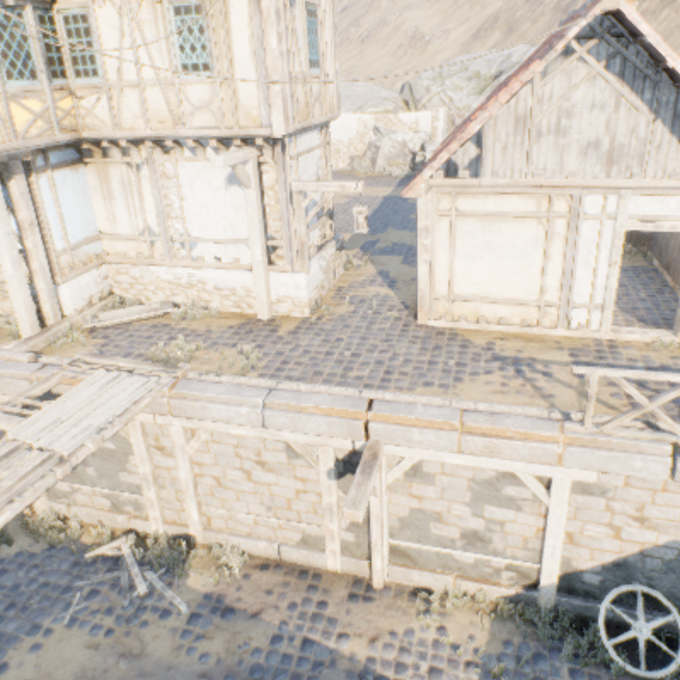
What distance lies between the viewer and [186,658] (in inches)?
356

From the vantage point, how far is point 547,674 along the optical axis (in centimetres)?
848

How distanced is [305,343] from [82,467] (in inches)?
198

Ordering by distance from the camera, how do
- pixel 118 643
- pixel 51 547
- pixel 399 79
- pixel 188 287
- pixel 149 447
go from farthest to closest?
pixel 399 79 → pixel 188 287 → pixel 51 547 → pixel 149 447 → pixel 118 643

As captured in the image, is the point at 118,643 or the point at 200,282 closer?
the point at 118,643

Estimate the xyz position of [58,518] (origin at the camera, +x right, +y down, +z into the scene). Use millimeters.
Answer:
(-5827, 3648, 11836)

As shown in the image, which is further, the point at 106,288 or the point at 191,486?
the point at 106,288

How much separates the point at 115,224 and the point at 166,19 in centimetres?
491

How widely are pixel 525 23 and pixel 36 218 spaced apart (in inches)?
2785

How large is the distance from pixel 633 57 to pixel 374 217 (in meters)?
12.2

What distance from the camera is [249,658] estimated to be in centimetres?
896

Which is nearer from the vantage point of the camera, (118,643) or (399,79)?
(118,643)

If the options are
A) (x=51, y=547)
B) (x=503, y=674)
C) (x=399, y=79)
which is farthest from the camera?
(x=399, y=79)

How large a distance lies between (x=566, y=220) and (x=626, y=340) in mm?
2681

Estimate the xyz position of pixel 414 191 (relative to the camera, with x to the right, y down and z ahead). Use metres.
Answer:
(1.34, -2.67, 9.47)

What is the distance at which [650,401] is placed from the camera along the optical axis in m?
7.48

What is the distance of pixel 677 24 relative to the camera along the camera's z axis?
44.5 meters

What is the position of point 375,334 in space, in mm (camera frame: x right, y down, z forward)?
(755, -155, 11320)

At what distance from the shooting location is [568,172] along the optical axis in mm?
9369

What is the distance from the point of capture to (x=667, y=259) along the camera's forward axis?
43.3 ft

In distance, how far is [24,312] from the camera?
11229mm

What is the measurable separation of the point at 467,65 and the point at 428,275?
24.7m

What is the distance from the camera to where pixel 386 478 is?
9035 mm
